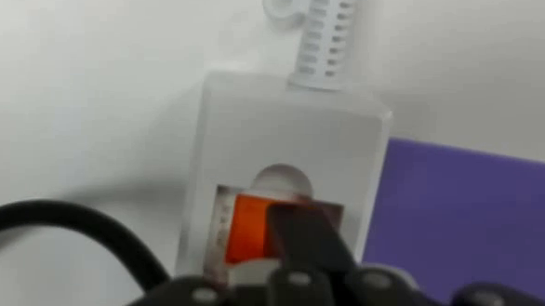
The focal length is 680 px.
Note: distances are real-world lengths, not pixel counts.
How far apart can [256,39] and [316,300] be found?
0.109m

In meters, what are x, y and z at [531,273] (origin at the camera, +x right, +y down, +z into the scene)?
(0.082, 0.039, 0.231)

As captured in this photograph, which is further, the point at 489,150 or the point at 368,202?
the point at 489,150

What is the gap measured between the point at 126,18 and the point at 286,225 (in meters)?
0.092

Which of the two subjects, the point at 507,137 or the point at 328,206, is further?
the point at 507,137

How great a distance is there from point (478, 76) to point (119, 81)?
110mm

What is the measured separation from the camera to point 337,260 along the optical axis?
14.1 centimetres

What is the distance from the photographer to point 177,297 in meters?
0.116

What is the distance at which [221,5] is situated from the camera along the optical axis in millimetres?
209

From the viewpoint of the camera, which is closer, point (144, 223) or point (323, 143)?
point (323, 143)

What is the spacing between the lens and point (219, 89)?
0.571 ft

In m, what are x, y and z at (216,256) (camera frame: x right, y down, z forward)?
(-0.015, 0.028, 0.185)

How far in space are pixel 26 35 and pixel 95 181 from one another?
0.051 m

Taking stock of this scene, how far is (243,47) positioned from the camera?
0.694 ft

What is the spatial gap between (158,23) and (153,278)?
0.079m

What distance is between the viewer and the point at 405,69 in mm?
217

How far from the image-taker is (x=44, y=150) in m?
0.213

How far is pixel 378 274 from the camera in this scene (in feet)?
0.433

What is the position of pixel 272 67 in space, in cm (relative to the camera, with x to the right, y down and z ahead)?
(0.0, -2.6, 21.3)

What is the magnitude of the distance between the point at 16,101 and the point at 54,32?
2.6cm

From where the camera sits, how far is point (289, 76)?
0.642 ft
